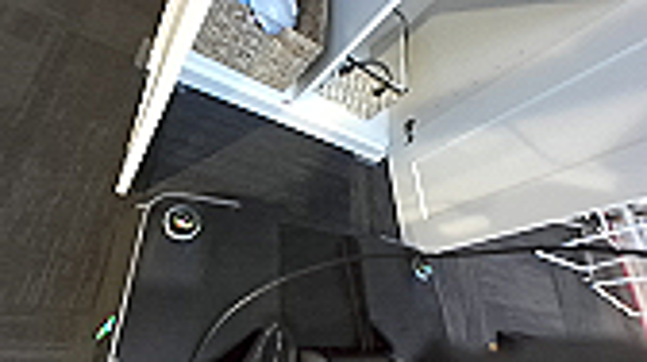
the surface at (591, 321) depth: 173.0 centimeters
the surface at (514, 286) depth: 148.0 centimeters
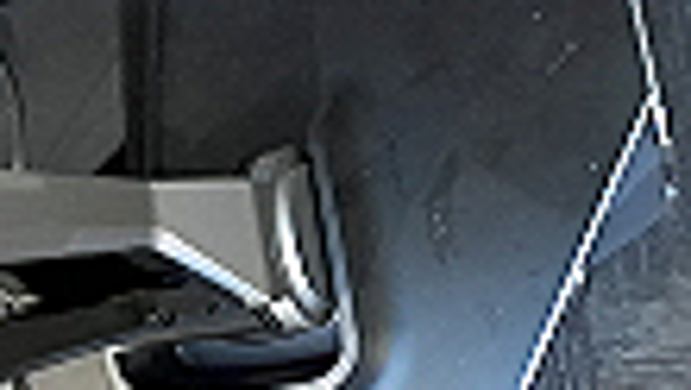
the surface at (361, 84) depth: 43.6 centimeters
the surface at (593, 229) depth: 36.0 centimeters
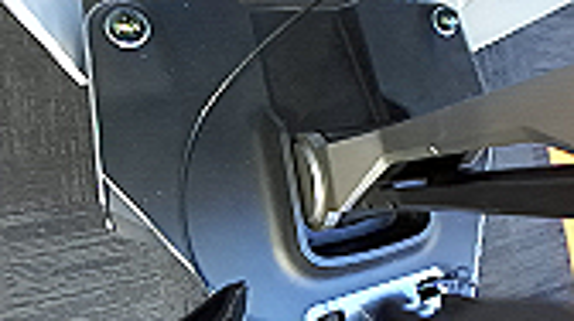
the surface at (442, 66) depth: 55.8 centimeters
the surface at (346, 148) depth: 29.9 centimeters
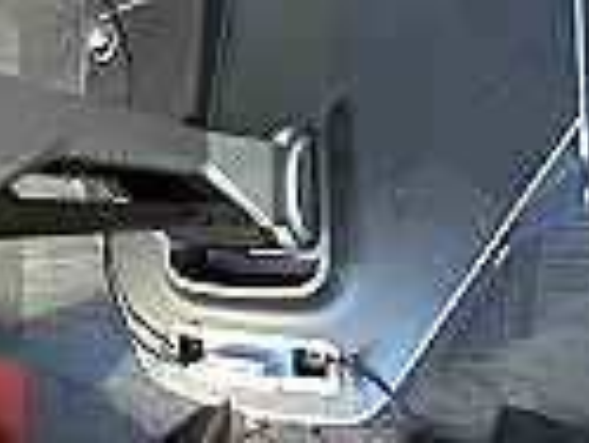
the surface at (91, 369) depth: 101.1 centimeters
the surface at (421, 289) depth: 40.0 centimeters
